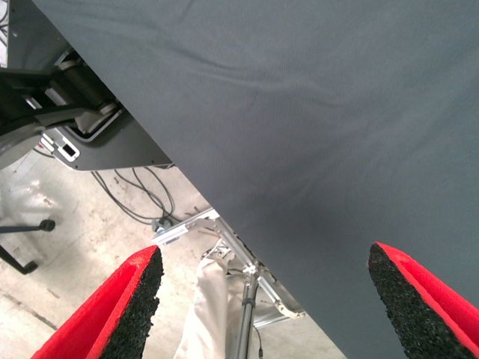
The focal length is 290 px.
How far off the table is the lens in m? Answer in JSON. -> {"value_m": 0.219}
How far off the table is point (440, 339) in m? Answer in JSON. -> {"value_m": 0.172}
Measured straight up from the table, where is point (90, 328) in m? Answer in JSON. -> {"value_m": 0.180}
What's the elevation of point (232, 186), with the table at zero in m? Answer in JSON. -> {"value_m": 0.000}
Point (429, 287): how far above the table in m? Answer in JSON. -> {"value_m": 0.160}
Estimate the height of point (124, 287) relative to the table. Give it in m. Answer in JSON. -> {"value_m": 0.167}
